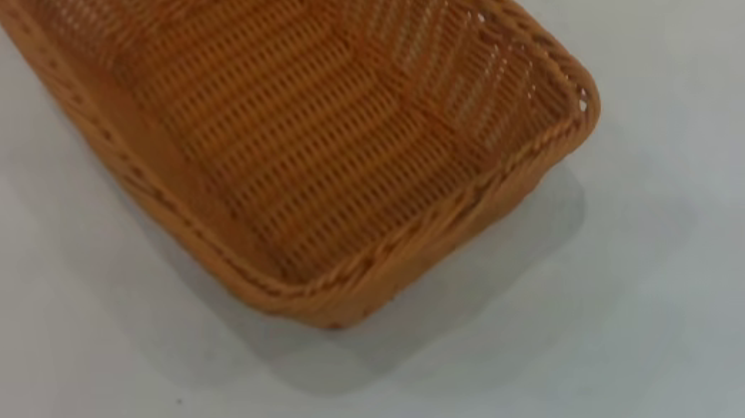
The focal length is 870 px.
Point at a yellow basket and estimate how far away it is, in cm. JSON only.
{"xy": [306, 120], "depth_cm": 49.1}
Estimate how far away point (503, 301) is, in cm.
46.5
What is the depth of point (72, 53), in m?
0.506
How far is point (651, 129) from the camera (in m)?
0.517
